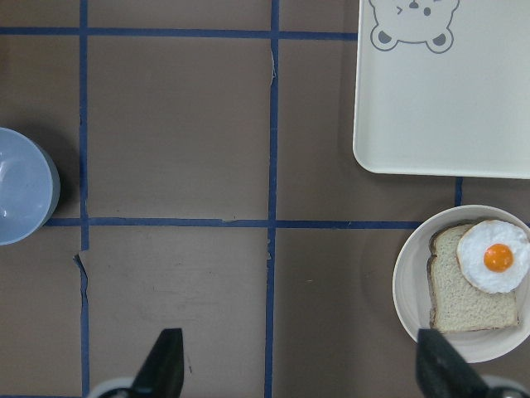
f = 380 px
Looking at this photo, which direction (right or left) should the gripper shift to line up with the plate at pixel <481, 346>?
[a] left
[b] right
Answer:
b
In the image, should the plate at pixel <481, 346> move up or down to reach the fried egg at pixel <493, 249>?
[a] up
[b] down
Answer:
a
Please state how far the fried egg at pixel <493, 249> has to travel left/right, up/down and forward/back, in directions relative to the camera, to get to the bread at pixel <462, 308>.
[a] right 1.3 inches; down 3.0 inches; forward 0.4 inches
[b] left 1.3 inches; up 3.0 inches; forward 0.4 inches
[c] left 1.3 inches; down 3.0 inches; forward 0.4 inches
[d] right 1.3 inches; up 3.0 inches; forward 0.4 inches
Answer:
c
